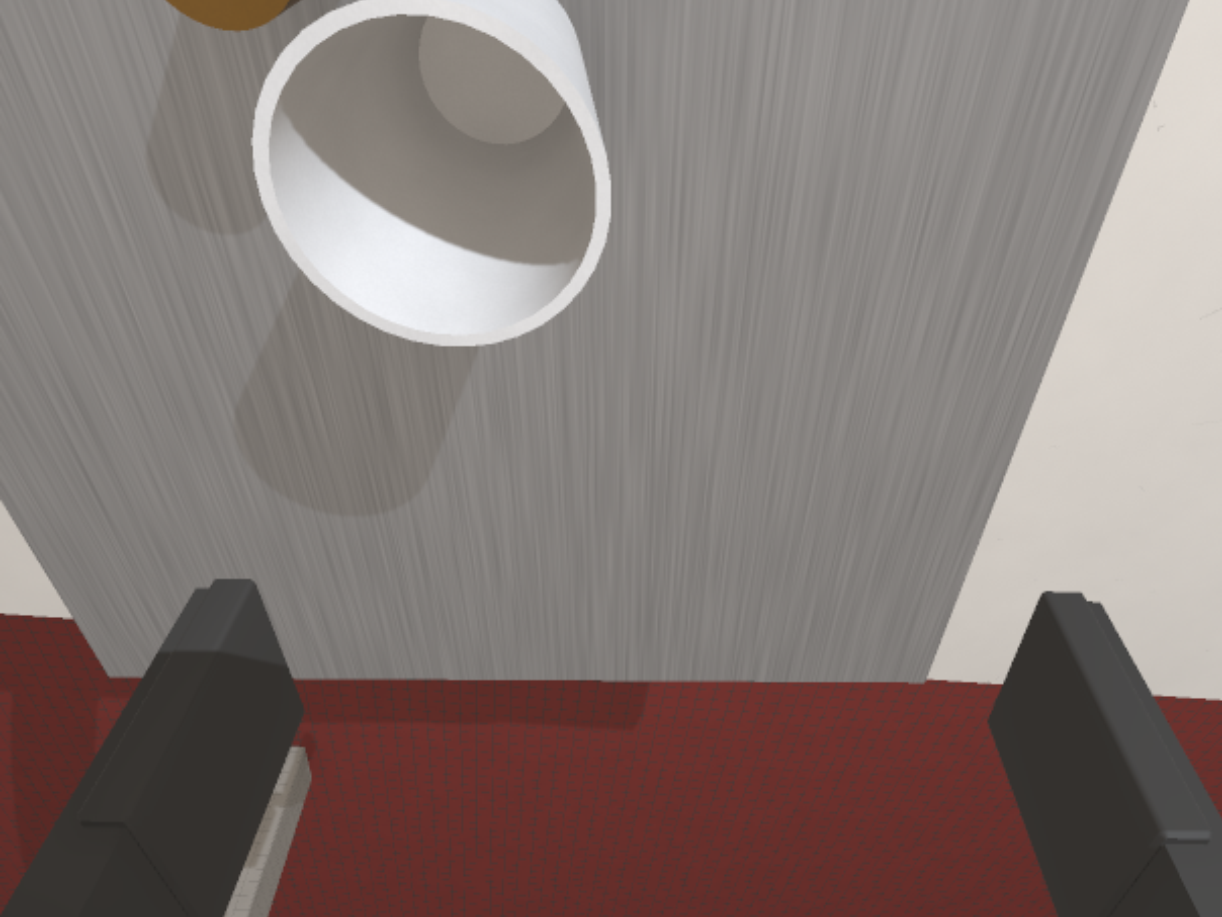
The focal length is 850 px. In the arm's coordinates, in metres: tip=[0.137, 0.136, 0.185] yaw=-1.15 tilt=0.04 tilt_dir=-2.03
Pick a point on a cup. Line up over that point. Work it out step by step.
Cup: pixel (438, 162)
Where the gripper would land: (639, 153)
Offset right in the image ~ -0.056 m
Offset up in the image ~ 0.007 m
Image right, in the arm's axes = (cos(yaw), sin(yaw)) = (cos(-1.15), sin(-1.15)) = (0.408, -0.913)
Image up, in the arm's axes = (-sin(yaw), cos(yaw)) = (0.913, 0.408)
Move = offset right * image right + offset up * image up = -0.056 * (0.408, -0.913) + 0.007 * (0.913, 0.408) = (-0.016, 0.054) m
New position = tip + move = (0.137, 0.136) + (-0.016, 0.054) = (0.121, 0.190) m
Length of the move = sqrt((-0.016)**2 + 0.054**2) = 0.056 m
Lined up before moving (within 0.02 m)? 0.056 >= 0.02, so no
